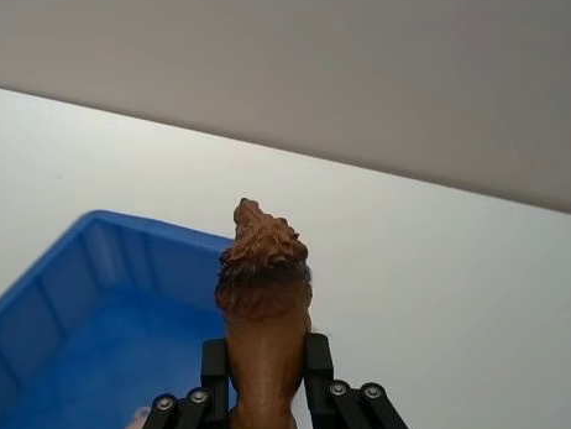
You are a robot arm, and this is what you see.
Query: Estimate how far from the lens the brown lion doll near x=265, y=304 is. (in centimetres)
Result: About 16 centimetres
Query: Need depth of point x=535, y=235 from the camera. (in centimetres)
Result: About 45 centimetres
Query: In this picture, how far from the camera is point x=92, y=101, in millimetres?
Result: About 635 millimetres
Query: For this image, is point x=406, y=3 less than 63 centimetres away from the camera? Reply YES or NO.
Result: YES
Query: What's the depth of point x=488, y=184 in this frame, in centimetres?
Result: About 49 centimetres
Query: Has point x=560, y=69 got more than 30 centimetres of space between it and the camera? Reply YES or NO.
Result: YES
